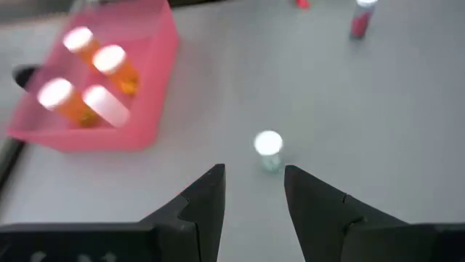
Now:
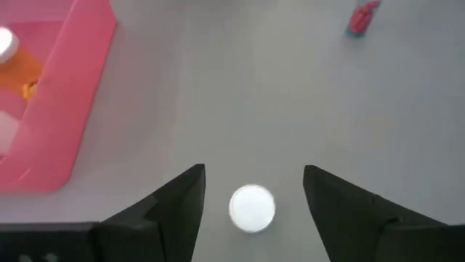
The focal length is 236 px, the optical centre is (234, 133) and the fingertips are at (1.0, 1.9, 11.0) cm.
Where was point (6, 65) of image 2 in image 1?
[120, 70]
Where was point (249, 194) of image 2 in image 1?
[267, 135]
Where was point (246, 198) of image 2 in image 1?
[264, 136]
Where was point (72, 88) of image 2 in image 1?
[155, 84]
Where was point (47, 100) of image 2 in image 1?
[144, 92]
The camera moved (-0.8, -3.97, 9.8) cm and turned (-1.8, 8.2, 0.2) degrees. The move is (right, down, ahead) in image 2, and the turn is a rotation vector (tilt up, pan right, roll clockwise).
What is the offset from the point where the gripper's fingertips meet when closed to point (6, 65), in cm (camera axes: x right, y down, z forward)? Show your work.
In image 1: (120, 70)
Lens distortion: small
Corrected for the turn = (120, 70) rotated by (1.8, -8.2, -0.2) degrees = (73, 57)
Shift in x = 73 - 6 = 67 px
Pixels from centre = 73 - 234 = -161 px
Depth = (focal length · move right - pixels from centre · move ahead) / shift = (236 · (-0.8) - (-161) · 9.8) / 67 = (-188.8 - (-1577.8)) / 67 = 1389 / 67 = 20.7 cm
Right of the camera ≈ -20.3 cm
Down from the camera ≈ -6.0 cm
From the fingertips = (right, down, depth) - fingertips = (-20.3, -6.0, 20.7) - (1.0, 1.9, 11.0) = (-21.3, -7.9, 9.7) cm
Between the fingers? no
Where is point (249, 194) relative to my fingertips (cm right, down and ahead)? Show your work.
In image 1: (267, 135)
Lens distortion: small
Corrected for the turn = (267, 135) rotated by (1.8, -8.2, -0.2) degrees = (233, 128)
Shift in y = 128 - 194 = -66 px
Pixels from centre = 128 - 133 = -5 px
Depth = (focal length · move down - pixels from centre · move ahead) / shift = (236 · (-3.97) - (-5) · 9.8) / (-66) = (-936.92 - (-49)) / (-66) = -887.92 / (-66) = 13.5 cm
Right of the camera = (x - centre x) · depth / focal length = (249 - 234) · 13.5 / 236 = 0.9 cm
Down from the camera = (y - centre y) · depth / focal length = (194 - 133) · 13.5 / 236 = 3.5 cm
From the fingertips = (right, down, depth) - fingertips = (0.9, 3.5, 13.5) - (1.0, 1.9, 11.0) = (-0.1, 1.6, 2.5) cm
Between the fingers? no
